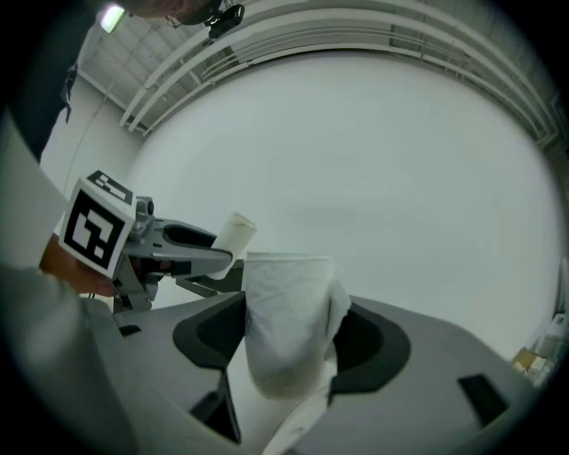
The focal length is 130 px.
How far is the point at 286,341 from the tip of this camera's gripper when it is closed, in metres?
0.04

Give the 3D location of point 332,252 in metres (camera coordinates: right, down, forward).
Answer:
(0.098, 0.054, 0.271)

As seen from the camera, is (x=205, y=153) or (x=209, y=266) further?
(x=205, y=153)

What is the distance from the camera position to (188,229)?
7.21 inches

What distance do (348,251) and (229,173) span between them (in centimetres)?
41.5

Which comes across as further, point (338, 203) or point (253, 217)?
point (253, 217)

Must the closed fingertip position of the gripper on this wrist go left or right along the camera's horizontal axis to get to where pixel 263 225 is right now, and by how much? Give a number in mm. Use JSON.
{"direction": "left", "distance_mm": 50}

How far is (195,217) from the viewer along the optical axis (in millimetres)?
405

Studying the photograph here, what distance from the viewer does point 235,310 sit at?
68 millimetres

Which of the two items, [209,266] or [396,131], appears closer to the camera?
[209,266]

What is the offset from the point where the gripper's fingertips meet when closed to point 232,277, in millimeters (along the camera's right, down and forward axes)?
(-126, 72, 200)

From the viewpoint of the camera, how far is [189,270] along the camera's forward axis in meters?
0.13

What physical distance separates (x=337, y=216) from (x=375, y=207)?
91 mm

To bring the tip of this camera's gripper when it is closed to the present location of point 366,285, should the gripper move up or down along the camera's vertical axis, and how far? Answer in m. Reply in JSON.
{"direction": "down", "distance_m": 0.066}

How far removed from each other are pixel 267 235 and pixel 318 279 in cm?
25.4

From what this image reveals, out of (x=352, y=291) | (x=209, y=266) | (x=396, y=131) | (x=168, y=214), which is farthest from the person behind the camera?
(x=168, y=214)

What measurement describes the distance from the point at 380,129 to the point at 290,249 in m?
0.45

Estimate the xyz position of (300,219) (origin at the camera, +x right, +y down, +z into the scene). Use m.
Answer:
(0.031, -0.019, 0.307)

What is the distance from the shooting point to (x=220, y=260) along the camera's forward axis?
163 mm

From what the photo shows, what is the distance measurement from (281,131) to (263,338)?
19.94 inches

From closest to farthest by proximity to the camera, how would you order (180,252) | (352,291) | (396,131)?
1. (180,252)
2. (352,291)
3. (396,131)

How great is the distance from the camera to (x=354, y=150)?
312 millimetres

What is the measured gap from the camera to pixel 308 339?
0.07 m

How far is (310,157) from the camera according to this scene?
0.34 metres

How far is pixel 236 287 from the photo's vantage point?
299 mm

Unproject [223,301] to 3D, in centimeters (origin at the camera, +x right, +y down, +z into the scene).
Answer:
(-3.6, 4.3, 6.7)

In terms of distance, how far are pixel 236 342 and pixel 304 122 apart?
53.8cm
